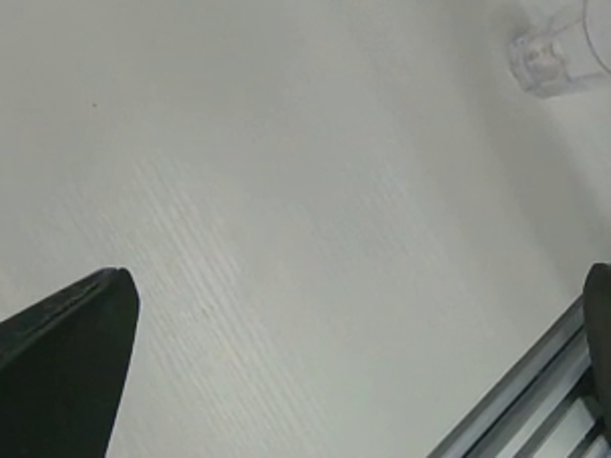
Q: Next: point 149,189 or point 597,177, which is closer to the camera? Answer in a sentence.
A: Point 149,189 is in front.
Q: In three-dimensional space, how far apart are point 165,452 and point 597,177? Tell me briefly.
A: About 351 millimetres.
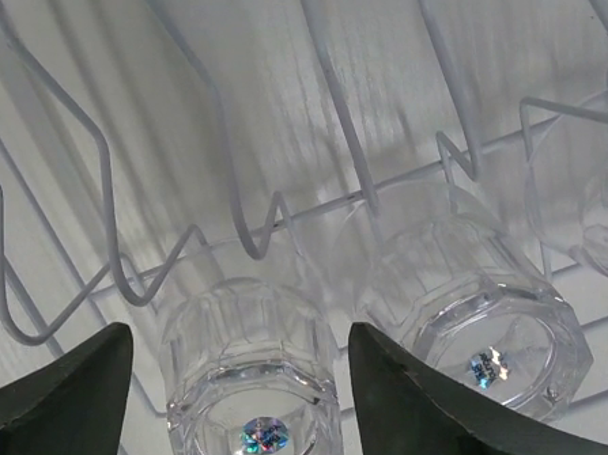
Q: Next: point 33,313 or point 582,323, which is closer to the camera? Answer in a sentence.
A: Point 33,313 is in front.
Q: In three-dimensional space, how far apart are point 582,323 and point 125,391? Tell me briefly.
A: About 219 millimetres.
